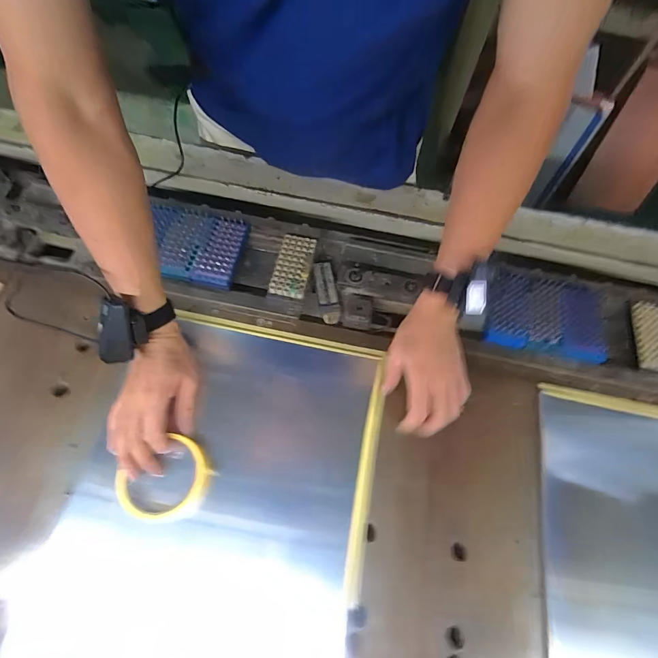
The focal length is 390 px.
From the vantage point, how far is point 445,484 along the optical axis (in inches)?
18.88

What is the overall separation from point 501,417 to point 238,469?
0.449 meters

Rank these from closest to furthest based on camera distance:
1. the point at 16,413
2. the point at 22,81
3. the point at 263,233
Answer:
the point at 22,81, the point at 16,413, the point at 263,233

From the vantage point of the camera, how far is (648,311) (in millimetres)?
577

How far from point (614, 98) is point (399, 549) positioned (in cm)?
156.0

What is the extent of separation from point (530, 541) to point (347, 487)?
333mm

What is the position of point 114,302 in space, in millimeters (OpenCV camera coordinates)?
(-224, -28, 402)

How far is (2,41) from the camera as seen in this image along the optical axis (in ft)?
0.979

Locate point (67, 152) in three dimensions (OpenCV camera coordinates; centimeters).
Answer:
(-23.6, -15.9, 34.8)

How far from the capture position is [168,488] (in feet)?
1.579

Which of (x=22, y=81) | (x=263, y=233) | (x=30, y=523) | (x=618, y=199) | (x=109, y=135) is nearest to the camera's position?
(x=22, y=81)

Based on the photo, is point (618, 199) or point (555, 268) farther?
point (618, 199)

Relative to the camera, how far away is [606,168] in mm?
1596

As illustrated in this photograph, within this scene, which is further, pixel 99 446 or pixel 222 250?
pixel 222 250

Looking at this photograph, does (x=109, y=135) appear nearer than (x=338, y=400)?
Yes

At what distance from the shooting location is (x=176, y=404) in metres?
0.453

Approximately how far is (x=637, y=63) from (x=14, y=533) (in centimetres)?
186.1

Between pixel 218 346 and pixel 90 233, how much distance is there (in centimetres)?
39.5

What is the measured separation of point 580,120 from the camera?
4.454 ft

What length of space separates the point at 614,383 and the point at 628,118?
4.995 feet

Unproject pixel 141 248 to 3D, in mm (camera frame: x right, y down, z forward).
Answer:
(-202, -87, 414)

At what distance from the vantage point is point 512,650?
408 millimetres

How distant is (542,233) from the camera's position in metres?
0.611
